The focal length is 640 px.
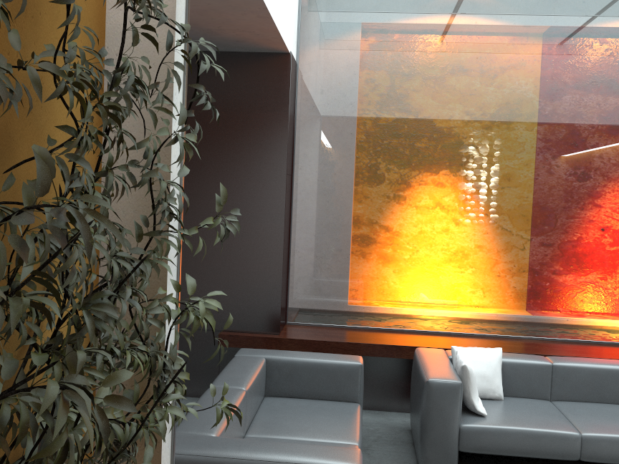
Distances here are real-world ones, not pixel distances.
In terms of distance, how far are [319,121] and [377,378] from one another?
2.35 m

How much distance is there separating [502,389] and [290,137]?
8.84 feet

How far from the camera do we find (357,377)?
442cm

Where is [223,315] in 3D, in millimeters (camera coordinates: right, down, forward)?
(-741, 722, 5493)

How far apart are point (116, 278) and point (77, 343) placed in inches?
7.5

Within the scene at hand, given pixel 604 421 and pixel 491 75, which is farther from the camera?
pixel 491 75

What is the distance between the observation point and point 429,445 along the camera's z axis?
4.10 m

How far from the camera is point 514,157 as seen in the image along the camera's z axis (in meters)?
5.69

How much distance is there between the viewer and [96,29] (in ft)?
7.02

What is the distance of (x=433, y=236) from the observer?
5.78 meters

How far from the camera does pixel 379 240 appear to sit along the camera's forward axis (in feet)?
19.1

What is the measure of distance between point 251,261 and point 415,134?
1.87 metres

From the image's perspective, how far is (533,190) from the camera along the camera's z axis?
5690 millimetres

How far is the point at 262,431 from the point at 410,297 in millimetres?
2441

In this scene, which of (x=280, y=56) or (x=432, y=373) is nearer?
(x=432, y=373)

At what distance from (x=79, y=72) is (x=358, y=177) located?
174 inches

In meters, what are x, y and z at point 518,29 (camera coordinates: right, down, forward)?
(1.85, -1.80, 5.63)

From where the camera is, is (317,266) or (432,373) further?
(317,266)

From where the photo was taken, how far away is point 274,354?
4.51 metres

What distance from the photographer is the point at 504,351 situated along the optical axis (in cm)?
522

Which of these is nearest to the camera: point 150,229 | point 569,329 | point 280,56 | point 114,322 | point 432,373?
point 114,322

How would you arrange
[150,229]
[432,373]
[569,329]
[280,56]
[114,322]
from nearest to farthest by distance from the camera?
[114,322]
[150,229]
[432,373]
[280,56]
[569,329]

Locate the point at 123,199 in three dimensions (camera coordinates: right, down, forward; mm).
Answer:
(-657, -115, 2239)
